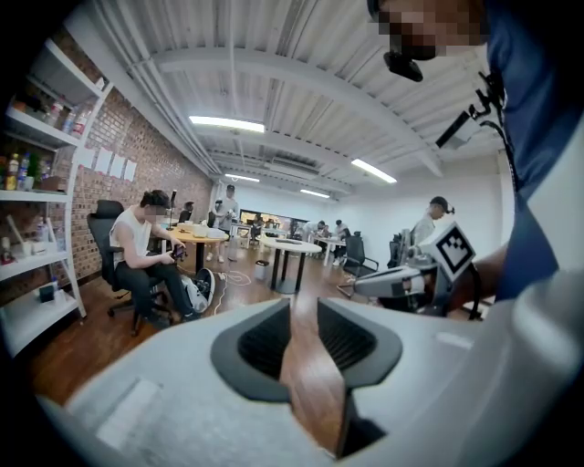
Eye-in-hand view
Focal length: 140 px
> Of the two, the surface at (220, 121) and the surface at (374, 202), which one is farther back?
surface at (374, 202)
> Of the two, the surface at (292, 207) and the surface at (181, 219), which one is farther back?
surface at (292, 207)
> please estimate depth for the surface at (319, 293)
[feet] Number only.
6.8
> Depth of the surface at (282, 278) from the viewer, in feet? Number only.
7.7
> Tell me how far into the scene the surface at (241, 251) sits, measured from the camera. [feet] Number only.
12.5
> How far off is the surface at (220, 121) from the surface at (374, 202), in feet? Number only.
14.5
